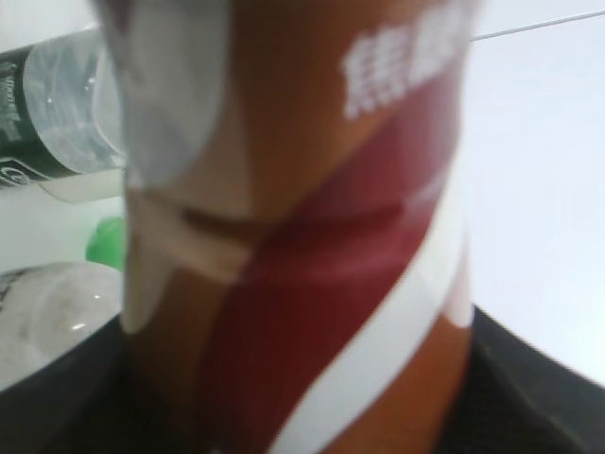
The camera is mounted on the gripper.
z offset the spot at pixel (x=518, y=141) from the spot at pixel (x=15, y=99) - 24.4 cm
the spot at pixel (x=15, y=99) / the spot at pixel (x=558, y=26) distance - 43.3 cm
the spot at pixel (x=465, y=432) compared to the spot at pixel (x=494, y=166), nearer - the spot at pixel (x=465, y=432)
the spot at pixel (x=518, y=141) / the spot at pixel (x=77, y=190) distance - 36.6 cm
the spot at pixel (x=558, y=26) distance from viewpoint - 42.1 cm
